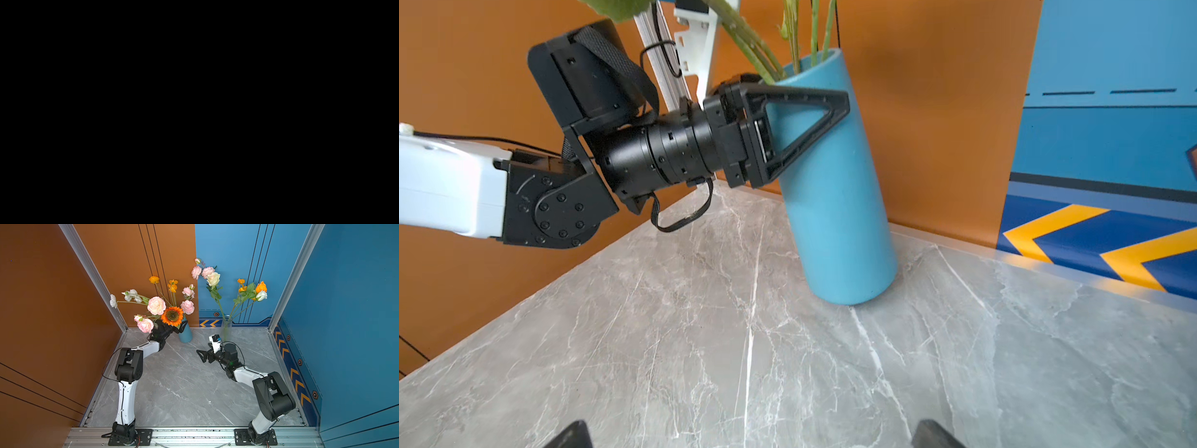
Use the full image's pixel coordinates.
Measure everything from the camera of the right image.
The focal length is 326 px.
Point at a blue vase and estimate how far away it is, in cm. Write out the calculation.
Location: (839, 210)
Edge pixels: (782, 192), (874, 169)
Span in pixels = sqrt((874 - 782)^2 + (192 - 169)^2) = 95 px
True span: about 8.3 cm
Depth = focal length * true span / span in pixels = 326 * 8.3 / 95 = 28.5 cm
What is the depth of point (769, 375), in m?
0.331
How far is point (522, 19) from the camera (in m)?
0.533
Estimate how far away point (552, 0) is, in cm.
55.2
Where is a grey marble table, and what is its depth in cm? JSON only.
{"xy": [752, 362], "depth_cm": 34.8}
